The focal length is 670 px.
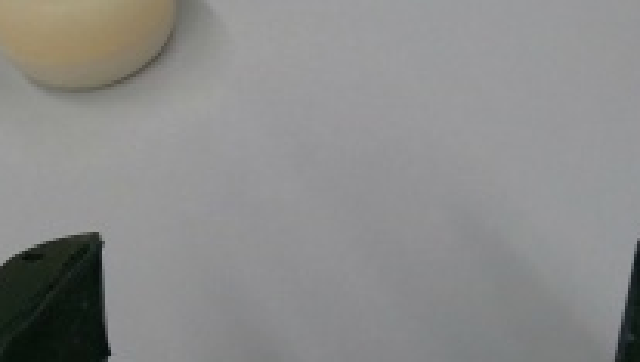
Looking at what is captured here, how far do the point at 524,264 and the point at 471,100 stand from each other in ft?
0.204

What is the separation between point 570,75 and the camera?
23.2 centimetres

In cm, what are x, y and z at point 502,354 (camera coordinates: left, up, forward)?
(-4.7, -4.5, 17.5)

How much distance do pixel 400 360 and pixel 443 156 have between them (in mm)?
69

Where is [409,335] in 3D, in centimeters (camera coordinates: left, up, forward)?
(-2.4, -4.1, 17.8)

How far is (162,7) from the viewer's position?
0.750 feet

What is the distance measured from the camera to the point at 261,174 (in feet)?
0.689

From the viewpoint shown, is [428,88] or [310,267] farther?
[428,88]

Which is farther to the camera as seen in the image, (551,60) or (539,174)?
(551,60)

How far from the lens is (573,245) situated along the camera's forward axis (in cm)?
19.3

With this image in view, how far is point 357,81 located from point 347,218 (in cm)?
5.5

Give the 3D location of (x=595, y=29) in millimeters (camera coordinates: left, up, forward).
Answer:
(-97, 53, 244)

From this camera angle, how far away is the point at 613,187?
0.672ft

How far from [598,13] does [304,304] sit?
15.5 centimetres

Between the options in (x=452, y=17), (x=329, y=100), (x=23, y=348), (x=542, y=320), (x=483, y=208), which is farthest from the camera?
(x=452, y=17)

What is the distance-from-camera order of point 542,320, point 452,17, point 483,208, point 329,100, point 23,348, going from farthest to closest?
point 452,17, point 329,100, point 483,208, point 542,320, point 23,348

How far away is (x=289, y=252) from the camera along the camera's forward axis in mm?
193

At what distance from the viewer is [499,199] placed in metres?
0.203

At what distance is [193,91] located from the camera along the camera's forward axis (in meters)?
0.231

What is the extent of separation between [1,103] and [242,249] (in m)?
0.105

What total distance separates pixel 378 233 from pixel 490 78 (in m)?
0.073

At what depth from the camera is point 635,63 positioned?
9.23 inches

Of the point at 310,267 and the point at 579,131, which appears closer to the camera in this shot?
the point at 310,267
